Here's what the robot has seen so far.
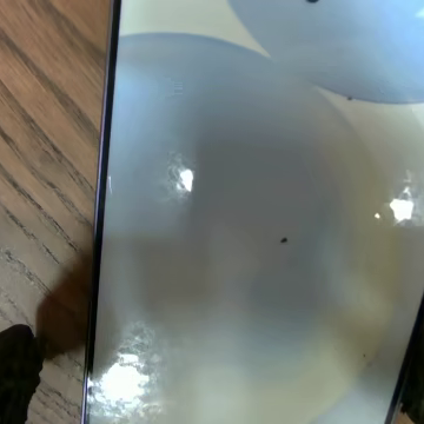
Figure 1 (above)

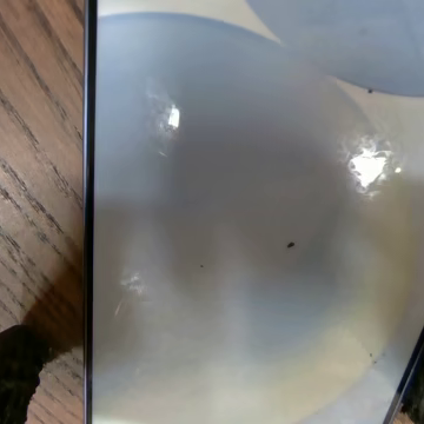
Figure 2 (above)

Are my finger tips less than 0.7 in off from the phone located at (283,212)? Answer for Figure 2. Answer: no
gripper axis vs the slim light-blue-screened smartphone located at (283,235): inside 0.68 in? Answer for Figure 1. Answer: no
